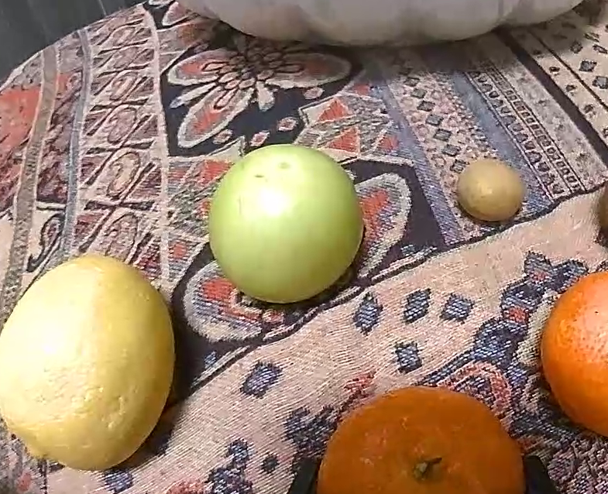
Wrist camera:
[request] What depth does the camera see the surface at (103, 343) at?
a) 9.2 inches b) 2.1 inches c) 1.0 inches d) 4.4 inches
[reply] d
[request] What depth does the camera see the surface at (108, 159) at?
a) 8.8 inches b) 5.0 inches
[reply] a
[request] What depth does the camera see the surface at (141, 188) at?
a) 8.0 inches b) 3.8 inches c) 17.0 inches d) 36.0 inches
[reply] a
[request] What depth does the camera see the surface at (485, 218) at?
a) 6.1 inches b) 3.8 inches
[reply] a
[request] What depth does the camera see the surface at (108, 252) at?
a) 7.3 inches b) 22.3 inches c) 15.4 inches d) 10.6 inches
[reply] a
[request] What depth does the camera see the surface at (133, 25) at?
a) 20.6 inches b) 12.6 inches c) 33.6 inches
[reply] b
